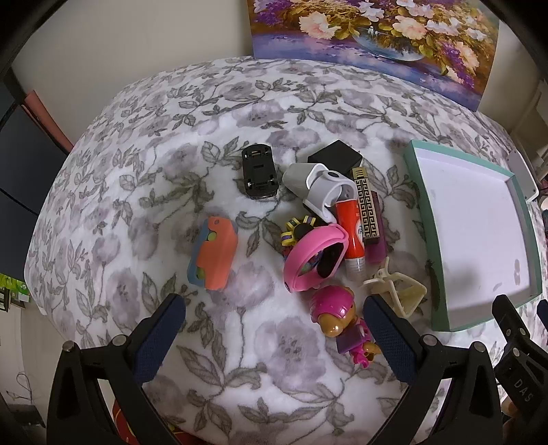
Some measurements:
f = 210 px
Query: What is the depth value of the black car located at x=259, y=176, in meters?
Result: 0.21 m from the camera.
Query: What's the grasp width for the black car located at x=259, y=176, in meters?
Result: Something like 0.03 m.
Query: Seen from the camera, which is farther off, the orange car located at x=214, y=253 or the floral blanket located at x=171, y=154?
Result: My answer is the floral blanket.
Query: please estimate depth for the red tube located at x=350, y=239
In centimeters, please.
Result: The red tube located at x=350, y=239 sits about 17 cm away.
